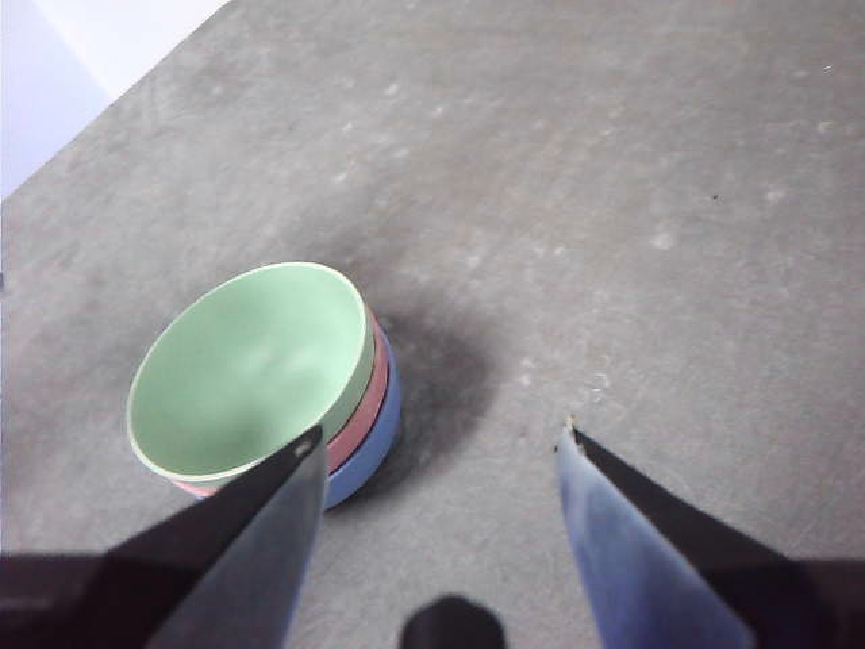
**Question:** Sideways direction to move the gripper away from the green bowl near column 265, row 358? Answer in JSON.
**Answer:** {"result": "right"}

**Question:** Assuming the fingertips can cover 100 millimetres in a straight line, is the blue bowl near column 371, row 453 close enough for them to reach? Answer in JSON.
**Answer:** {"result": false}

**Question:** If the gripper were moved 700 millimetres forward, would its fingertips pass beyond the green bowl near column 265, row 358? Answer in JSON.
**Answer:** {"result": true}

